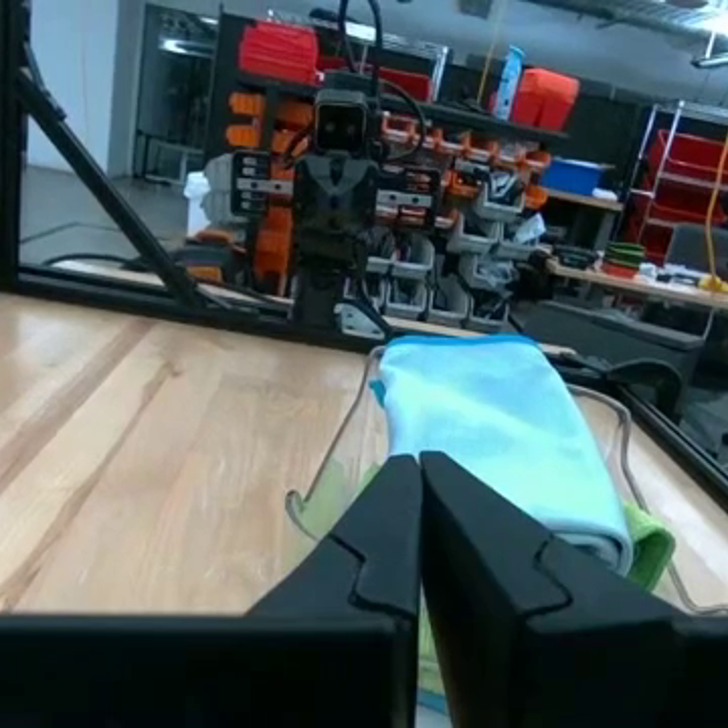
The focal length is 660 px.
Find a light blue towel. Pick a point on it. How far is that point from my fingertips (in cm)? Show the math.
Where the fingertips would meet: at (414, 479), depth ≈ 10.9 cm
Light blue towel: at (472, 393), depth ≈ 35.2 cm
Forward = object depth - fingertip depth = 35.2 - 10.9 = 24.3 cm
Right of the fingertips ≈ 5.5 cm
Down from the fingertips ≈ -0.5 cm
Distance = √(forward² + right² + down²) = √(24.3² + 5.5² + (-0.5)²) = 24.9 cm
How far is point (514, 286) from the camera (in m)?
2.436
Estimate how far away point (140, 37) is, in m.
4.951
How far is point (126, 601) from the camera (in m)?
0.327
